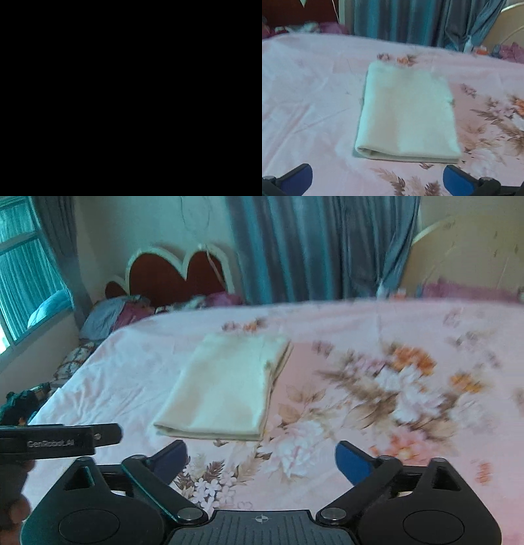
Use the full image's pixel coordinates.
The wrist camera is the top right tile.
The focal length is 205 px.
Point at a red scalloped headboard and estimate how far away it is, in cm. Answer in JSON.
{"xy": [287, 0], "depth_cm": 155.2}
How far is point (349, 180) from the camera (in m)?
0.32
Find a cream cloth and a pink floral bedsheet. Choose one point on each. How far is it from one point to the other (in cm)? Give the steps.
Cream cloth: at (407, 113), depth ≈ 40.8 cm
Pink floral bedsheet: at (274, 102), depth ≈ 44.2 cm
Offset in the image plane ≈ 30.8 cm
Depth offset = 44.2 - 40.8 = 3.4 cm
Straight-line distance = sqrt(offset in the image plane^2 + depth offset^2) = sqrt(30.8^2 + 3.4^2) = 31.0 cm
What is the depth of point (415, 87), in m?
0.47
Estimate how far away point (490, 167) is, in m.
0.34
